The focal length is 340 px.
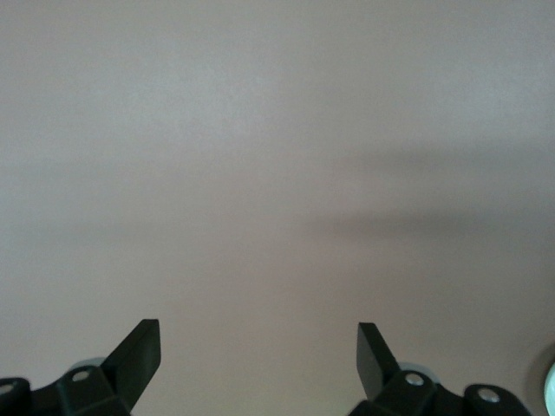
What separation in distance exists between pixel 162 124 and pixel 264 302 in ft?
1.034

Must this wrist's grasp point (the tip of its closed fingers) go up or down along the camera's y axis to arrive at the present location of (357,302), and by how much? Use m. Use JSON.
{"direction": "down", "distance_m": 0.080}

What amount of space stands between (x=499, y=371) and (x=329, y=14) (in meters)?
0.599

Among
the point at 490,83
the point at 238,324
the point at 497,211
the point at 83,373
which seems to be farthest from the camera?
the point at 238,324

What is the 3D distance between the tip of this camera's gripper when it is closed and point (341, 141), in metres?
0.360

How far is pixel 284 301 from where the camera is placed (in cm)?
53.9

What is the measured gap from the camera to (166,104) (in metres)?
0.479

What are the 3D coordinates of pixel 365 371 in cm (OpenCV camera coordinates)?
(3.5, 6.5, 13.7)

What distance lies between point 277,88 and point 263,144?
0.078 metres

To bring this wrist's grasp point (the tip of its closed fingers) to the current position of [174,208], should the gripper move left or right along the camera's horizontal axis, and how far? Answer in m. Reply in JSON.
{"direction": "left", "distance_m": 0.152}

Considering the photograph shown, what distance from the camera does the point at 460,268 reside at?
0.501 meters

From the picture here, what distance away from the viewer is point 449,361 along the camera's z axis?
1.774 feet

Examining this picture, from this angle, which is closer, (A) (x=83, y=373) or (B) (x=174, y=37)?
(A) (x=83, y=373)

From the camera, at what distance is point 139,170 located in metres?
0.506

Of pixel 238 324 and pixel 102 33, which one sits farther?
pixel 238 324

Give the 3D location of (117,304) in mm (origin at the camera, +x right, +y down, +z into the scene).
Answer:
(-276, 158, 567)

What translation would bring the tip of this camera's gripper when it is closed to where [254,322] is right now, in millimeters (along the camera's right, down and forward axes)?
(-32, 121, 389)

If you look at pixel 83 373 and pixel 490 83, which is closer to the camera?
pixel 83 373

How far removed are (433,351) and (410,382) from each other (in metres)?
0.512

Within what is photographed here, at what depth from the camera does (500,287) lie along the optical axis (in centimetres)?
50.3

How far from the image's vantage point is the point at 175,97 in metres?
0.475

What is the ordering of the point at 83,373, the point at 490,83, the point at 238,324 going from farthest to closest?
1. the point at 238,324
2. the point at 490,83
3. the point at 83,373

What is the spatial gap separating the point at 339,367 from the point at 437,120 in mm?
416

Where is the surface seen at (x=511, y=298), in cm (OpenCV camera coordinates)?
(35.1, 13.2, 50.6)

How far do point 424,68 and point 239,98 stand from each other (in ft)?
0.821

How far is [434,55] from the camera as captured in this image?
43.5cm

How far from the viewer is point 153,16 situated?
451mm
